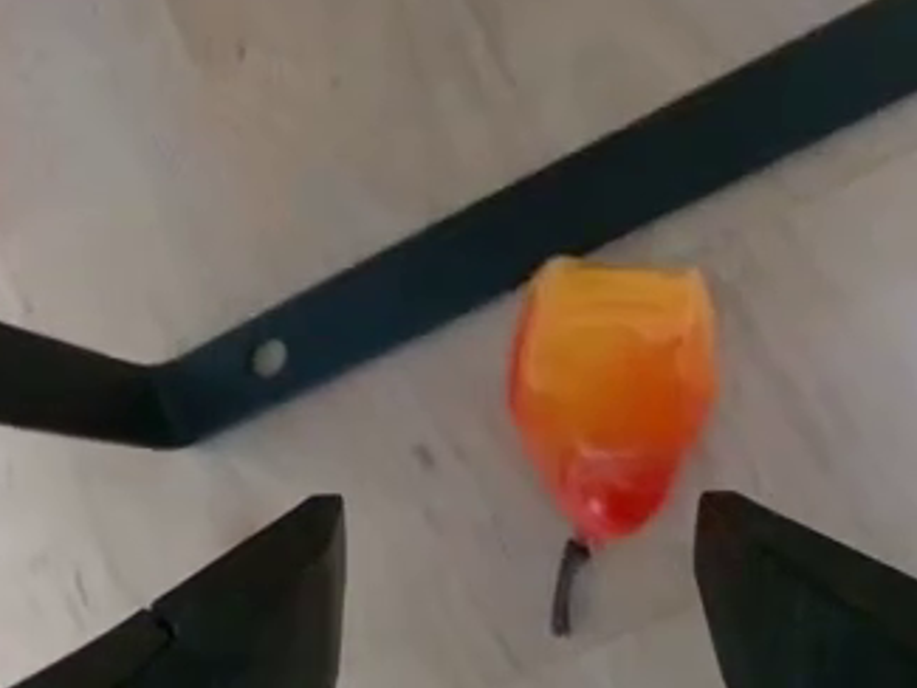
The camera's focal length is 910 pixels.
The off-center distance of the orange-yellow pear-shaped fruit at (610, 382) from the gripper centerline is 1.0 cm right.
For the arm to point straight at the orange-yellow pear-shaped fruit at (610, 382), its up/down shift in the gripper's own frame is 1.7 cm up.
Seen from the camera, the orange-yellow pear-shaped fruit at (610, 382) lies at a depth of 10.6 cm.
